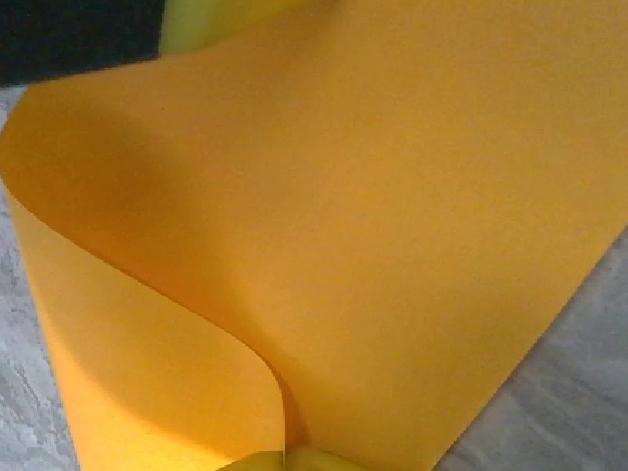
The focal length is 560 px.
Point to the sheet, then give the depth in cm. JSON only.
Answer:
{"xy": [419, 209], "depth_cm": 7.4}

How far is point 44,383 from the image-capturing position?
130 mm

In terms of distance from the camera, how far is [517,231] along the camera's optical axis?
0.227ft

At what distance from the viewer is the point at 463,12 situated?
0.224 feet

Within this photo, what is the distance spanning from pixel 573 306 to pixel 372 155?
3.2 centimetres

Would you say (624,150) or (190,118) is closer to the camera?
(624,150)

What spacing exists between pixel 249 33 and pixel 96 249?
52 mm

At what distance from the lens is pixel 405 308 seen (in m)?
0.077

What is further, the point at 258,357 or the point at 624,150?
the point at 258,357

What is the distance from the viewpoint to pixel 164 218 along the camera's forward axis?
0.097m

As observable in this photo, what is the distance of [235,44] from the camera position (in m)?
0.086

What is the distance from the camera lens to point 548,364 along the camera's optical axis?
0.072m

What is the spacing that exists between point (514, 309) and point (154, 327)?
62mm

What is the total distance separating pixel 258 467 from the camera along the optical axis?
80 millimetres

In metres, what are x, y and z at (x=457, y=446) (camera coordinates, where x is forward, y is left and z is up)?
(0.079, -0.020, -0.030)

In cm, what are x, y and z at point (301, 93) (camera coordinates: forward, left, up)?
(8.0, 0.2, 2.0)

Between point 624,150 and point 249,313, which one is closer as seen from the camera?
point 624,150
